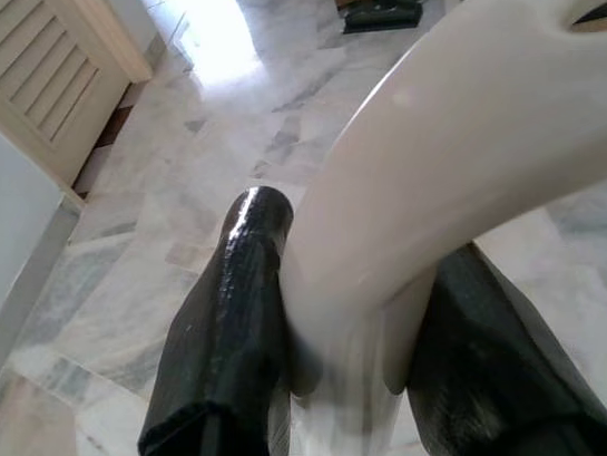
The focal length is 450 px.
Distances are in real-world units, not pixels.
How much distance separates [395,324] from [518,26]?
47 mm

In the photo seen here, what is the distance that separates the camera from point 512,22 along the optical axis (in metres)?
0.067

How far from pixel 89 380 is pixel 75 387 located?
0.039 m

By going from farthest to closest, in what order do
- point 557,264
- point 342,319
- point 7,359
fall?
1. point 7,359
2. point 557,264
3. point 342,319

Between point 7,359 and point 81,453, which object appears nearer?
point 81,453

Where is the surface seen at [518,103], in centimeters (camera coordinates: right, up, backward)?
(3.1, 1.8, -6.6)

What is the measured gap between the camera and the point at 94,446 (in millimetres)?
886

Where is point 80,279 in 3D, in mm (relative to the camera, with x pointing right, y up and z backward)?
(-606, -139, -1200)

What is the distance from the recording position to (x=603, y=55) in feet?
0.206

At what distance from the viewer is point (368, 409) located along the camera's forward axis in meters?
0.076

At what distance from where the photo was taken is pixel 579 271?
836 mm

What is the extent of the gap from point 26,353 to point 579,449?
1299 mm

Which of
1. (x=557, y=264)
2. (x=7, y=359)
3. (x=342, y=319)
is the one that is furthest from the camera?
(x=7, y=359)

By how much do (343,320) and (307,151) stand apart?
1.159 meters

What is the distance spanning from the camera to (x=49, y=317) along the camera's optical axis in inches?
45.38

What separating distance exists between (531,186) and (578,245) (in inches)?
36.31

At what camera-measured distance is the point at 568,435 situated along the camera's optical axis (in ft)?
0.225

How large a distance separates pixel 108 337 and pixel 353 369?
43.53 inches

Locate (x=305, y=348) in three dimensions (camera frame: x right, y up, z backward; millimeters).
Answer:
(0, -17, -65)

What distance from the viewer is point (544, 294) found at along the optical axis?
2.725 feet

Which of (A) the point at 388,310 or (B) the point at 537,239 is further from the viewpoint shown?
(B) the point at 537,239

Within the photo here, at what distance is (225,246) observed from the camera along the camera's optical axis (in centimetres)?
7.3

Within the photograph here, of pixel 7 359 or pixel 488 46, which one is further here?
pixel 7 359
